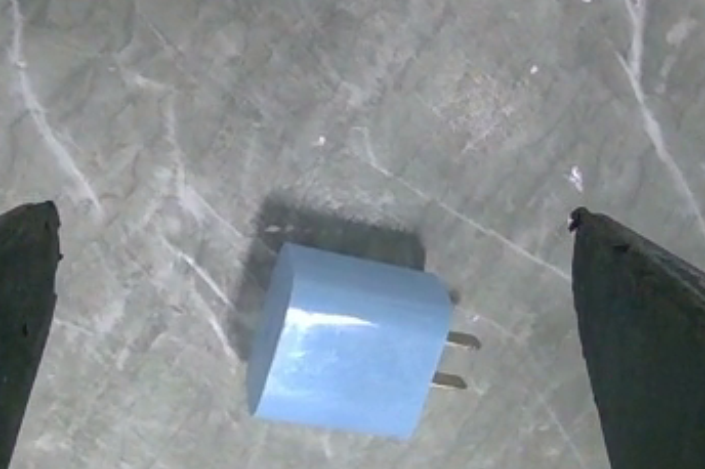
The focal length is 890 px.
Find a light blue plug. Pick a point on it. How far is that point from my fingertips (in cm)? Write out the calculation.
Where the fingertips would meet: pixel (311, 226), depth ≈ 14.9 cm
Light blue plug: pixel (353, 320), depth ≈ 21.4 cm
Ahead = object depth − fingertip depth = 21.4 − 14.9 = 6.5 cm
Right of the fingertips ≈ 0.7 cm
Down from the fingertips ≈ 3.0 cm
Total distance = √(ahead² + right² + down²) = √(6.5² + 0.7² + 3.0²) = 7.2 cm
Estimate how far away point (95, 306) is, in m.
0.23
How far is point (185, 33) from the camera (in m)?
0.22
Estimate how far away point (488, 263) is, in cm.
24.8
